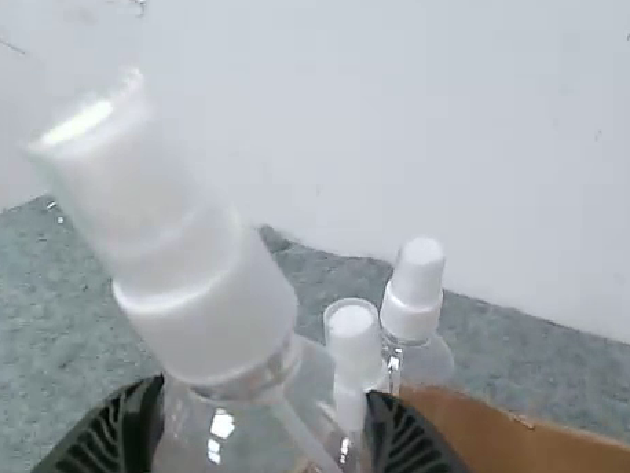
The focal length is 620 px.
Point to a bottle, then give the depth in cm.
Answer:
[193, 293], 8.9 cm

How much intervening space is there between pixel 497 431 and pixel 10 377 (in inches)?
12.30

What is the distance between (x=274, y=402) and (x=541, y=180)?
341mm

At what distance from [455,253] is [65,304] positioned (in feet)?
0.997

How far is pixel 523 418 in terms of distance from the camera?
0.292 metres

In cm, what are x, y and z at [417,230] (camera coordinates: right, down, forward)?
(7.7, -0.4, 47.3)

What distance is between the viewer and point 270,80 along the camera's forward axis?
0.500 metres

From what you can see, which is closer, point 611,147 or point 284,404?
point 284,404

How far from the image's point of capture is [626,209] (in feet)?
1.244

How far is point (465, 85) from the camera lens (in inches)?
16.04

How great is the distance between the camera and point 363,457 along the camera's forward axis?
110mm

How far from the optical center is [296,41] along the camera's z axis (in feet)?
1.548

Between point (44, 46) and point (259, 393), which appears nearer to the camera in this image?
point (259, 393)

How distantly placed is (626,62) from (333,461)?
320 millimetres

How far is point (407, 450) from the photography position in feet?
0.338

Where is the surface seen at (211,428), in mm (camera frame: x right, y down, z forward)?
(-18, 33, 104)

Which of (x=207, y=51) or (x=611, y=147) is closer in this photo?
(x=611, y=147)

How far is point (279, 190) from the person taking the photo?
21.23 inches
